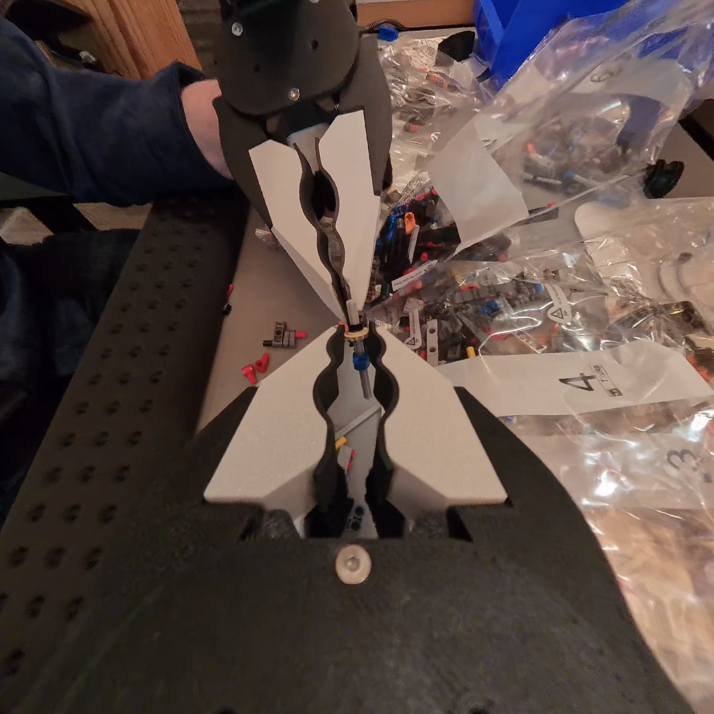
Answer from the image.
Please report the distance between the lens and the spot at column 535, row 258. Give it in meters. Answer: 0.242 m
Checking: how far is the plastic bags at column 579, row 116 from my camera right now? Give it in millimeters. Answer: 303 mm
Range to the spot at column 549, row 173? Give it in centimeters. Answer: 31.0 cm
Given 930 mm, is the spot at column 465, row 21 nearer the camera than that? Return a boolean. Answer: true
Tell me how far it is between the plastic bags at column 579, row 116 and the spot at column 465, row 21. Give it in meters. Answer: 0.384 m
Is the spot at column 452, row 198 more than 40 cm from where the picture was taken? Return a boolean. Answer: false
